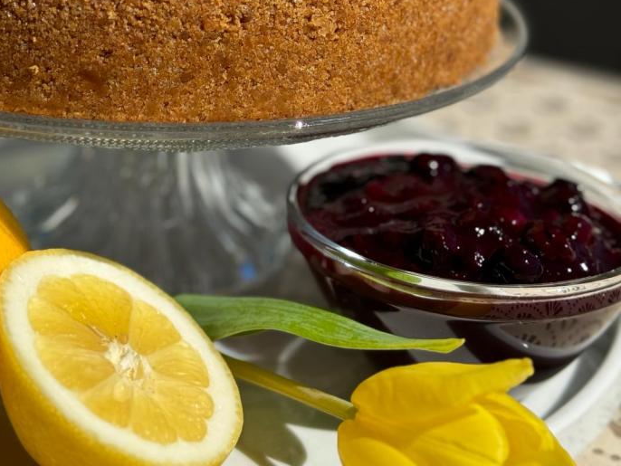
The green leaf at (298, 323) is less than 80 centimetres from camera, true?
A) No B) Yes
B

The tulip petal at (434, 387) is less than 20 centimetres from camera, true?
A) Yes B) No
B

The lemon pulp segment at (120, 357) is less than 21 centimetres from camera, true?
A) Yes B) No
B

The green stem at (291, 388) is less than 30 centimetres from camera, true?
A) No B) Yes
A

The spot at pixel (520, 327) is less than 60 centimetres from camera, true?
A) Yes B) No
A

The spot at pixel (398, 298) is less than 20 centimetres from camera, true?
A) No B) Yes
A

